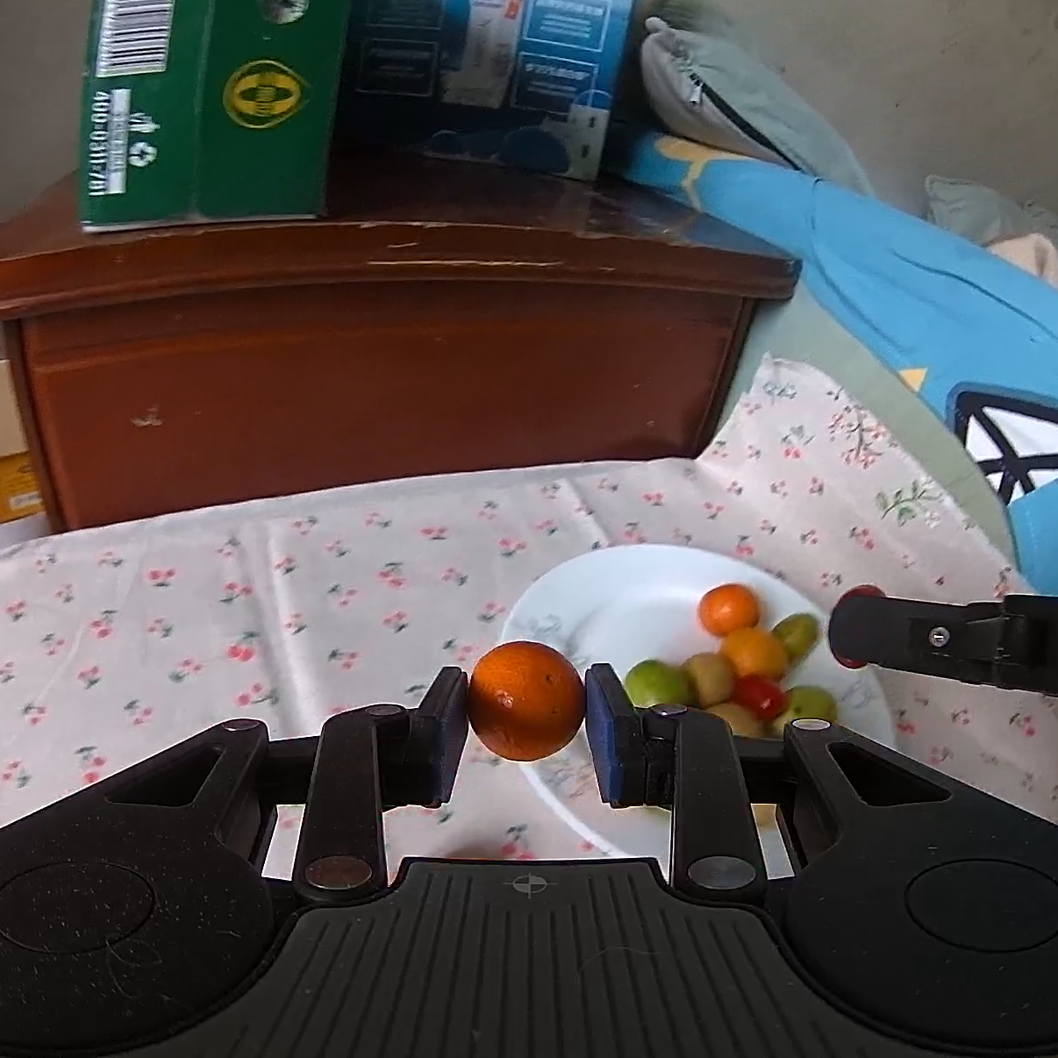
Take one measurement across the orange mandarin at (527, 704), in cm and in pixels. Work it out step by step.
Real size: about 2.7 cm
Endpoints: (527, 641), (527, 762)
Size in pixels = 762 - 641 = 121 px
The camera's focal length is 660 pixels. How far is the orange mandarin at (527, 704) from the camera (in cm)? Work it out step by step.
Distance = focal length * real size / size in pixels = 660 * 2.7 / 121 = 14.7 cm
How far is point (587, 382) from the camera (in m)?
0.400
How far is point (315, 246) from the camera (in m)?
0.261
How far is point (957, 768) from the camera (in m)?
0.283
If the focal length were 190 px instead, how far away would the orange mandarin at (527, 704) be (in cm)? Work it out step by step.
Distance = focal length * real size / size in pixels = 190 * 2.7 / 121 = 4.2 cm
